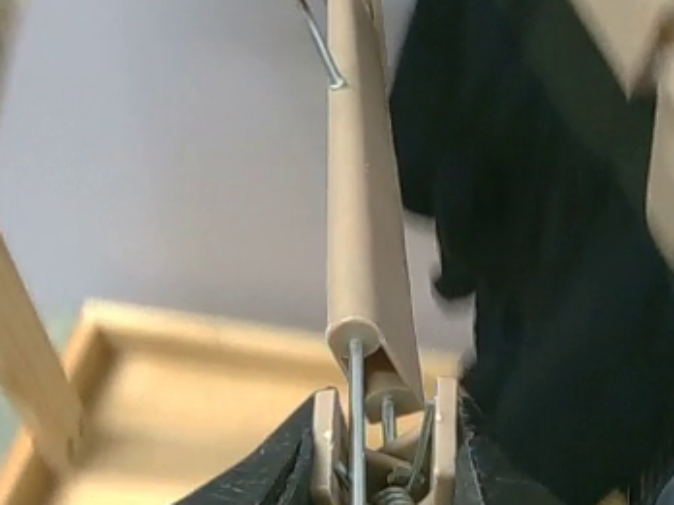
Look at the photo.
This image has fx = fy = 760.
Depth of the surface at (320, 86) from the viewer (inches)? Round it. around 21 inches
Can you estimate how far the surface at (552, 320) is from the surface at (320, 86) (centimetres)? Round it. around 29 centimetres
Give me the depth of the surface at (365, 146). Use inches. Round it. around 7 inches
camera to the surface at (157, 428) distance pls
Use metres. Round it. around 0.66 metres
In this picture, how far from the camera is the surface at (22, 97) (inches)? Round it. around 23 inches
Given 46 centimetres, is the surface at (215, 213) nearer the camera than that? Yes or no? no
